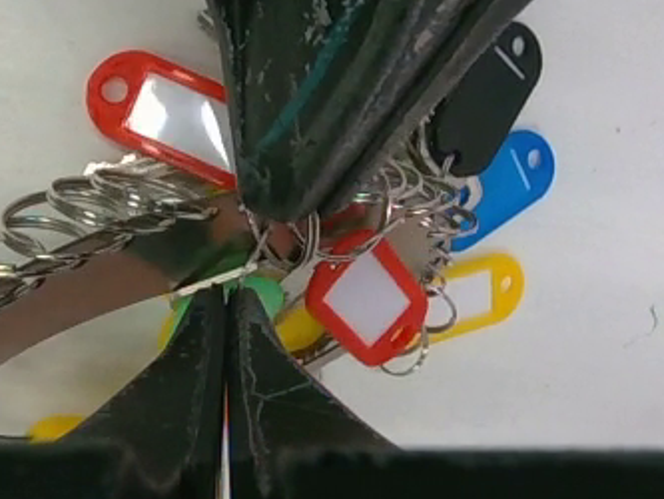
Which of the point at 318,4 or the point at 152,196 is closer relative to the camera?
the point at 318,4

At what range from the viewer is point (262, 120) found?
110mm

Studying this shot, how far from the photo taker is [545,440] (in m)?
0.274

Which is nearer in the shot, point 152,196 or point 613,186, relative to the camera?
point 152,196

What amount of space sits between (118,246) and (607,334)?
0.180 meters

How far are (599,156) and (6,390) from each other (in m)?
0.187

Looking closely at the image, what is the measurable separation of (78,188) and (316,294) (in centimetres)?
5.9

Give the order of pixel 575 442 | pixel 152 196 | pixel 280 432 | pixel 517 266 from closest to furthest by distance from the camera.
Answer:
pixel 280 432
pixel 152 196
pixel 517 266
pixel 575 442

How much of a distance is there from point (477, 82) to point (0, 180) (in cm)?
12.7

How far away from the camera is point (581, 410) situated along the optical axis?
0.278 meters

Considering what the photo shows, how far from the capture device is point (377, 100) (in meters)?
0.096

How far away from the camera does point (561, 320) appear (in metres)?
0.263

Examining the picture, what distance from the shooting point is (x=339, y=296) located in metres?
0.157

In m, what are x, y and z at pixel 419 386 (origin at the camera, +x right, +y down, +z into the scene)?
(0.026, 0.041, 0.243)

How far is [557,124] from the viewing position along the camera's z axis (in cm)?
24.1

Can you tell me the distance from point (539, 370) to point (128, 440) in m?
0.207

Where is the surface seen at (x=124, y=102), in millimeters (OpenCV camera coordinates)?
(-47, -33, 172)

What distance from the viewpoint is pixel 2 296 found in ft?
0.515

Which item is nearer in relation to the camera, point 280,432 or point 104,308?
point 280,432

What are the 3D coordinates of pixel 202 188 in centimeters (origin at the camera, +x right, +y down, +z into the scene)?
(-2.9, -1.4, 17.2)

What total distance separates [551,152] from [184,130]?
116 mm

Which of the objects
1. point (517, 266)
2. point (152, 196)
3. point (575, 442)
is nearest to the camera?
point (152, 196)

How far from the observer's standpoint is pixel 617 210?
0.859ft
